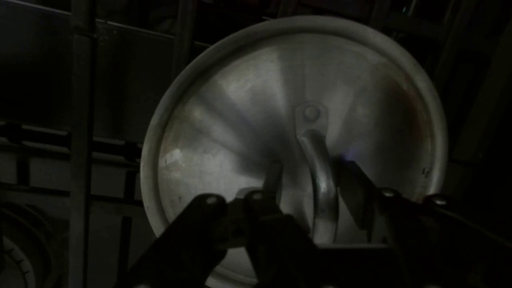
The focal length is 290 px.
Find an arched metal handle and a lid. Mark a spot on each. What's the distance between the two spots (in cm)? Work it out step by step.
Arched metal handle: pixel (310, 112), depth ≈ 17.2 cm
Lid: pixel (299, 60), depth ≈ 16.7 cm
Gap in the image plane ≈ 3.0 cm
Depth gap = 17.2 − 16.7 = 0.5 cm
Distance = √(gap in the image plane² + depth gap²) = √(3.0² + 0.5²) = 3.0 cm
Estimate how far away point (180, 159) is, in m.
0.177
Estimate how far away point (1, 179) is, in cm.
19.5
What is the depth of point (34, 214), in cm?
24.3
